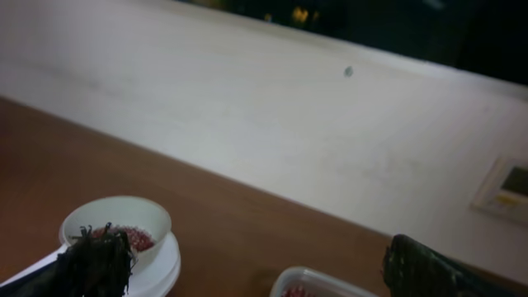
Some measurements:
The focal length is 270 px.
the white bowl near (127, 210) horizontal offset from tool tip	Left by 7.7 inches.
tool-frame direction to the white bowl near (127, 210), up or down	Down.
